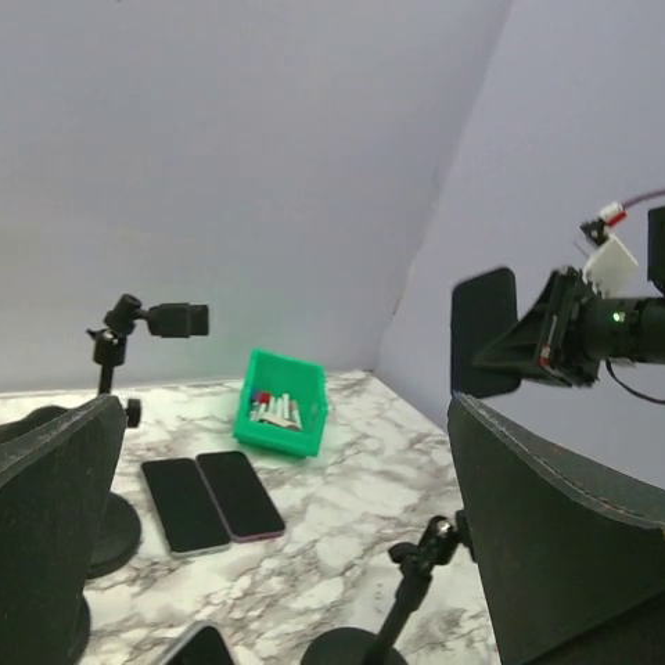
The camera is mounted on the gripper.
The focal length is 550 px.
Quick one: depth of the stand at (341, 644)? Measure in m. 0.500 m
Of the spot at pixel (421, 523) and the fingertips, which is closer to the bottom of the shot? the spot at pixel (421, 523)
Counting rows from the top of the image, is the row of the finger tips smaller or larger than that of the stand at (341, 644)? smaller
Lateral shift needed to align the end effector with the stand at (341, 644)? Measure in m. right: 0.035 m
